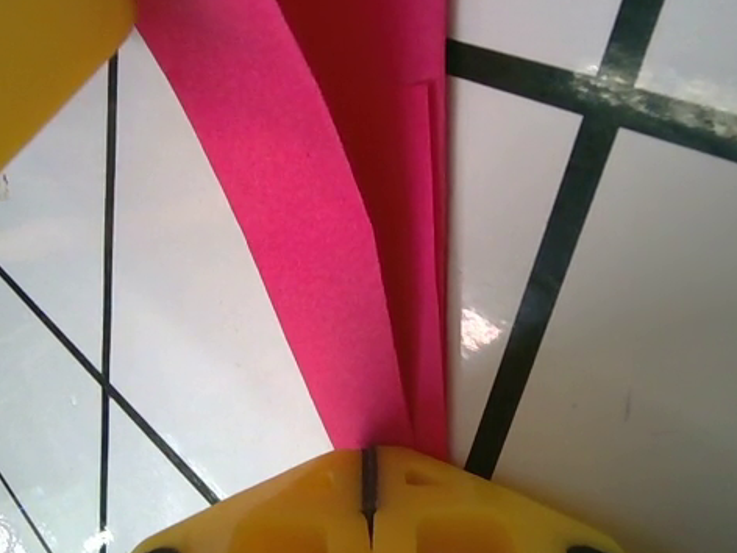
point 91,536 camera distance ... 19.0 cm
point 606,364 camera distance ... 6.9 cm
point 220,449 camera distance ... 12.7 cm
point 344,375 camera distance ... 9.3 cm
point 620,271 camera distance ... 6.5 cm
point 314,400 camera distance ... 9.8 cm
